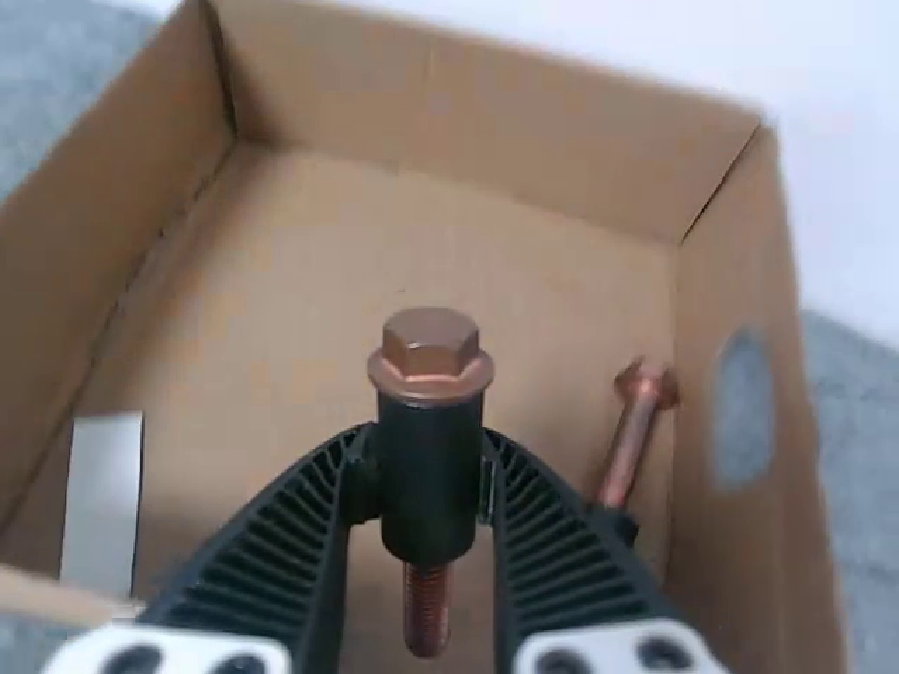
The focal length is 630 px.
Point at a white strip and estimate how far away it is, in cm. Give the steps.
Location: (107, 448)
Endpoints: (66, 499), (138, 506)
Span in pixels = √((138 - 66)² + (506 - 499)²) = 72 px
Physical span ≈ 1.9 cm
Depth = focal length × physical span / span in pixels = 630 × 1.9 / 72 = 16.6 cm
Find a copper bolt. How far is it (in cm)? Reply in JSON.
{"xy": [644, 385], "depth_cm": 20.6}
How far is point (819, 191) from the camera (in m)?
0.227
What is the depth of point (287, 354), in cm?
20.8
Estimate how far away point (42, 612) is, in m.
0.104
